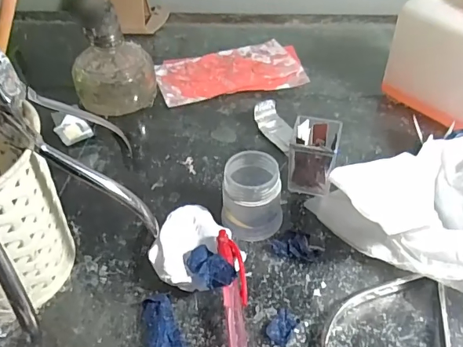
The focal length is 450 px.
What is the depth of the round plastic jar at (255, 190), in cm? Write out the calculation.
Edge pixels: (251, 150), (251, 241)
Physical size ≈ 6.4 cm
Apparent size = 241 - 150 = 91 px
Depth = focal length * physical size / apparent size = 450 * 6.4 / 91 = 31.6 cm
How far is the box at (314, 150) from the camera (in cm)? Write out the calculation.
Edge pixels: (318, 118), (306, 194)
Physical size ≈ 5.8 cm
Apparent size = sqrt((318 - 306)^2 + (194 - 118)^2) = 77 px
Depth = focal length * physical size / apparent size = 450 * 5.8 / 77 = 33.9 cm
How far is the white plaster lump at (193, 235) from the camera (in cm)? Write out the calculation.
Edge pixels: (206, 208), (170, 285)
Physical size ≈ 5.7 cm
Apparent size = sqrt((206 - 170)^2 + (285 - 208)^2) = 85 px
Depth = focal length * physical size / apparent size = 450 * 5.7 / 85 = 30.2 cm
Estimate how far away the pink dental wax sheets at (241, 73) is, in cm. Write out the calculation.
Edge pixels: (158, 86), (300, 60)
Physical size ≈ 15.3 cm
Apparent size = sqrt((300 - 158)^2 + (86 - 60)^2) = 144 px
Depth = focal length * physical size / apparent size = 450 * 15.3 / 144 = 47.8 cm
